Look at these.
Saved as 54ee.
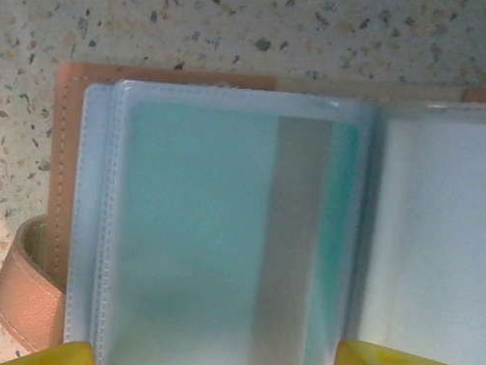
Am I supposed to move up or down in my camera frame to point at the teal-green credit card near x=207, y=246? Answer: Up
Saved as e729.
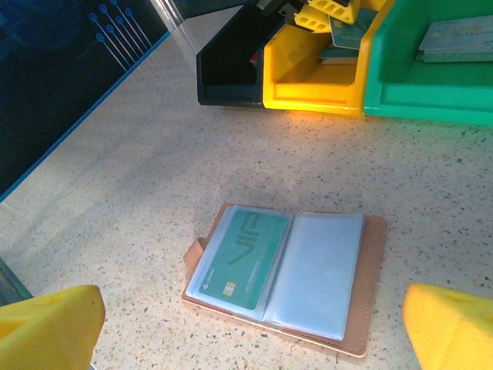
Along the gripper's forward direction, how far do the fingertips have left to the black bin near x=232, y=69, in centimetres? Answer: 41.7 centimetres
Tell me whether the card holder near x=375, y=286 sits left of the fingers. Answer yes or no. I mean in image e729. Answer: No
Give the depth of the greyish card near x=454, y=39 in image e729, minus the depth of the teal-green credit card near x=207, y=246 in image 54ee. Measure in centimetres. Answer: 21.8 centimetres
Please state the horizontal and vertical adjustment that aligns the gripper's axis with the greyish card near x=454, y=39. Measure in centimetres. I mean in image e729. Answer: 21.2 centimetres right; 7.3 centimetres up
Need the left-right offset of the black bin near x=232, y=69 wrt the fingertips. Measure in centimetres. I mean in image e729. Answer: 2.7 centimetres left
